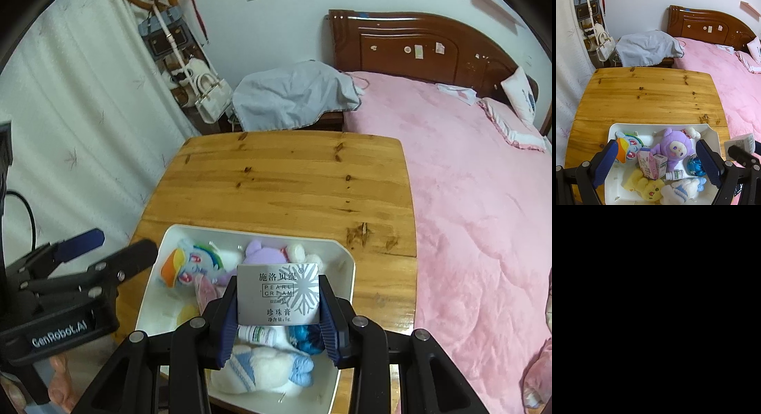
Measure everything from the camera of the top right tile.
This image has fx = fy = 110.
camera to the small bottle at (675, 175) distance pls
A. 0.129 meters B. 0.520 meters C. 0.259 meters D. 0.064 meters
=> C
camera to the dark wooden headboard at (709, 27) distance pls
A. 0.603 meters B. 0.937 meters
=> B
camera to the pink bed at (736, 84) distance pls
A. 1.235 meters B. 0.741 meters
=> B
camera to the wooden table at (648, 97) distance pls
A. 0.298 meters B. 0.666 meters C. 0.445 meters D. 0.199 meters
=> C
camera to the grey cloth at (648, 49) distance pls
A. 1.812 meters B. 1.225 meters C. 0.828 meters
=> C
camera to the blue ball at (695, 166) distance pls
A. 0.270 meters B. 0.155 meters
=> A
